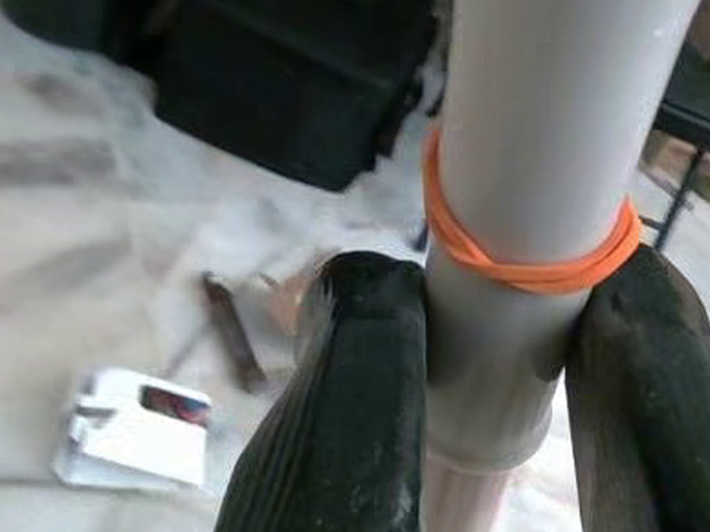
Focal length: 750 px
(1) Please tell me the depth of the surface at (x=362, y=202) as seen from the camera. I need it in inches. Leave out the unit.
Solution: 47.9
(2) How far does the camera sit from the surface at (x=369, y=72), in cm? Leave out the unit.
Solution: 103.3
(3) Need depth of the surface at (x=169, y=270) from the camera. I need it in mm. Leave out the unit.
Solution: 989
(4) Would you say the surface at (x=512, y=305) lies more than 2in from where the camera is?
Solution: Yes
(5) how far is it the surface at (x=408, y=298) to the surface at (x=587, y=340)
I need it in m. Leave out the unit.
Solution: 0.021
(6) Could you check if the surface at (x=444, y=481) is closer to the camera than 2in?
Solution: No
